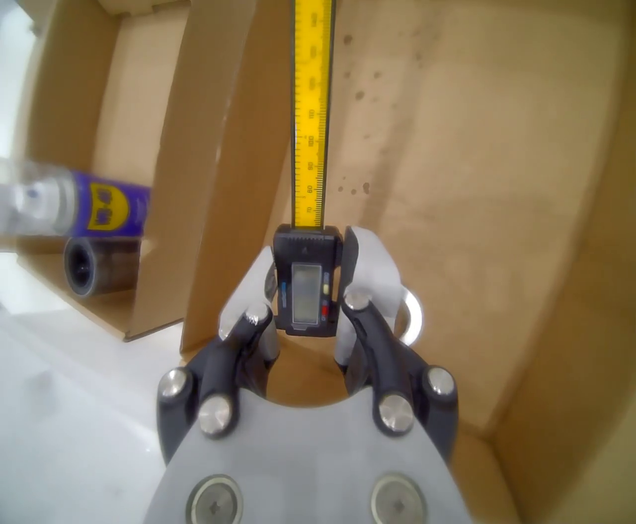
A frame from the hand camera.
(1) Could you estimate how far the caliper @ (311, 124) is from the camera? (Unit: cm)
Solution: It's roughly 9.2 centimeters from the lens.
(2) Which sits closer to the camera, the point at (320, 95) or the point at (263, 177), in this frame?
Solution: The point at (320, 95).
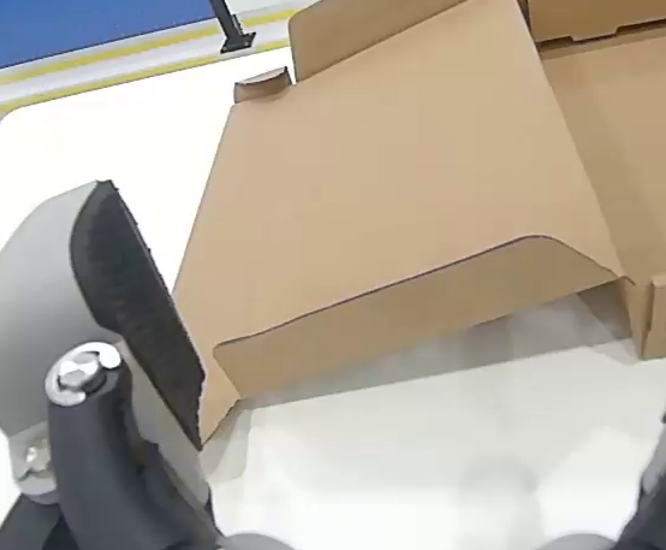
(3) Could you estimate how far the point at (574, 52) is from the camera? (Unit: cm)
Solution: It's roughly 44.2 centimeters from the lens.
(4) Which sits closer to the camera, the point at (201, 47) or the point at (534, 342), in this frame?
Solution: The point at (534, 342).
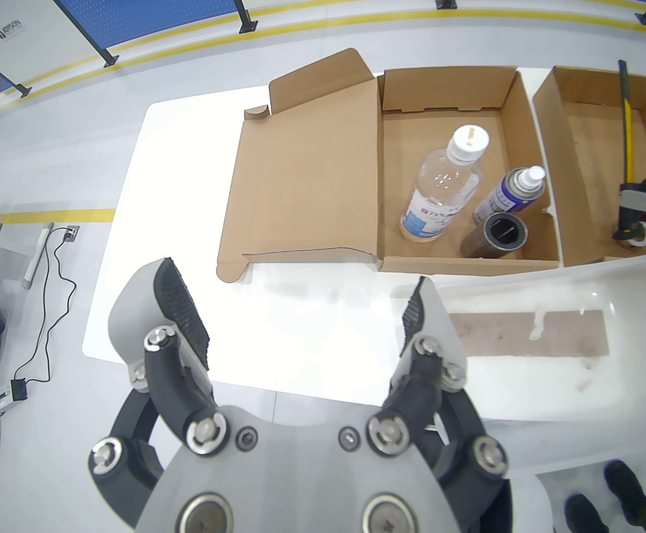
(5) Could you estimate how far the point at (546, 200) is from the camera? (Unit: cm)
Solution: It's roughly 29.3 centimeters from the lens.
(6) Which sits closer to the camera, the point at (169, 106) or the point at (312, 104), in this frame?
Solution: The point at (312, 104).
